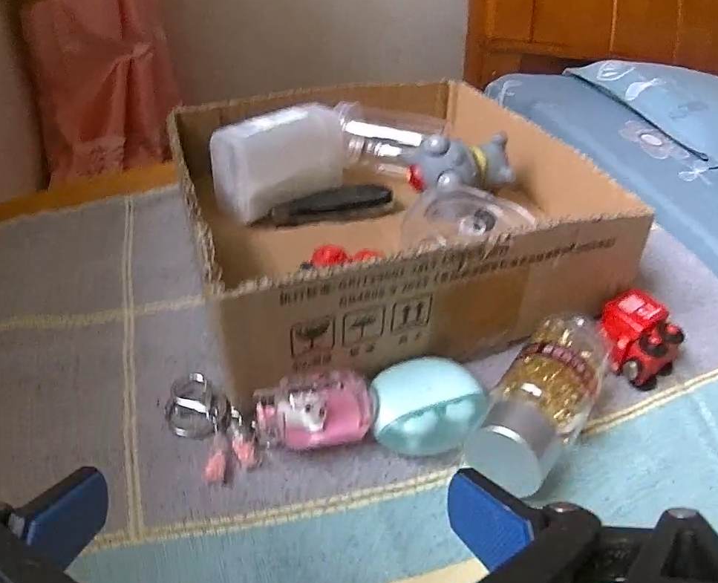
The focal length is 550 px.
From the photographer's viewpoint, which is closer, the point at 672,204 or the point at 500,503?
the point at 500,503

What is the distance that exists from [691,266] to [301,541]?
0.37 meters

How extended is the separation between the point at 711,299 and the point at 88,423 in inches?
16.87

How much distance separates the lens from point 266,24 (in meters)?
1.12

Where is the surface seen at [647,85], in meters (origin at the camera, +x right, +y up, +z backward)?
(0.614, 0.438, -0.994)

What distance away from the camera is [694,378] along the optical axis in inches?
11.77

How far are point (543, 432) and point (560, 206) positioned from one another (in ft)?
0.68

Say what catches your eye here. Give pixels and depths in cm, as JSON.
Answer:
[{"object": "pink bottle", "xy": [318, 417], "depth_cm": 23.7}]

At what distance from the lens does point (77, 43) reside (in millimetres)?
723

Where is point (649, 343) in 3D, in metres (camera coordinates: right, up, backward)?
(0.164, -0.025, -0.280)

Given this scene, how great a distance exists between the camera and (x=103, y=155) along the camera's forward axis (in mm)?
799

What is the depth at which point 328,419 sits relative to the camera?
0.24 meters

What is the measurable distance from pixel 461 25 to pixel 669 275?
1.08 metres

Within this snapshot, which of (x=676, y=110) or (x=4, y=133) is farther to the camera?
(x=676, y=110)

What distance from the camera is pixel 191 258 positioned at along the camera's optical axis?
360 mm

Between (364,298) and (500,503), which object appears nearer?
(500,503)

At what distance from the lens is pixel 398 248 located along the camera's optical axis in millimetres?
350

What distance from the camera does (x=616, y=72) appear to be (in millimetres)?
1052
